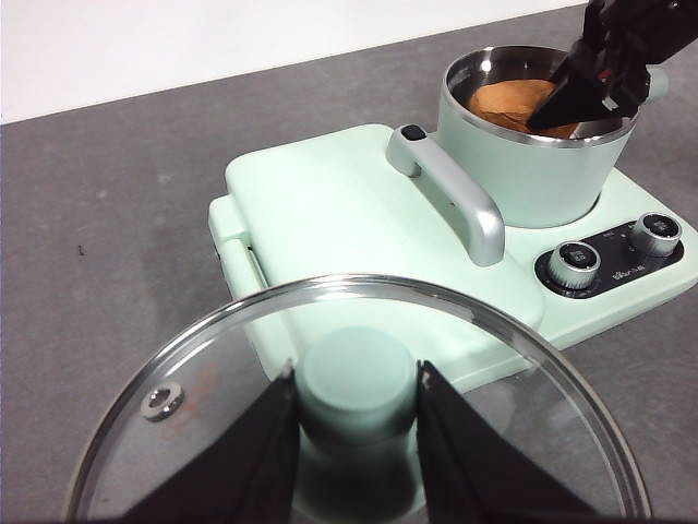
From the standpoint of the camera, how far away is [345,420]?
106 millimetres

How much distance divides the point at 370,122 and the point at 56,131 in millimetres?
387

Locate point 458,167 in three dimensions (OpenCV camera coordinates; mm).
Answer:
(74, -70, 363)

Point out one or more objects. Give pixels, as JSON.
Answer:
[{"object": "glass lid", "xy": [218, 436]}]

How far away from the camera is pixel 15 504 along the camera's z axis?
1.043ft

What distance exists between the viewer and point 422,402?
0.100 meters

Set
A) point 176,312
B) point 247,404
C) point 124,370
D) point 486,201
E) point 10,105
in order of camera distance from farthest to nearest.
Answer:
point 10,105, point 176,312, point 124,370, point 486,201, point 247,404

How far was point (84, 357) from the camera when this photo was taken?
394mm

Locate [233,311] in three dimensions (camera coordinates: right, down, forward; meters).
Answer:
(-0.047, 0.019, 0.191)

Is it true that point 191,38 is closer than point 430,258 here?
No

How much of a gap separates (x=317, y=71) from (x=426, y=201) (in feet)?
1.393

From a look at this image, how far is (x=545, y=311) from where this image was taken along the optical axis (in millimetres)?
357

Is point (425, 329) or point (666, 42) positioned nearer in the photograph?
point (425, 329)

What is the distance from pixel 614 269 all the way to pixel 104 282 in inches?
16.95

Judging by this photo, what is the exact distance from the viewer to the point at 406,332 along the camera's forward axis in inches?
7.79

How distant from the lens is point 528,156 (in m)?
0.365

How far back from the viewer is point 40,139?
0.598 meters

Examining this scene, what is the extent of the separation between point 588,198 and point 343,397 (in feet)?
1.208
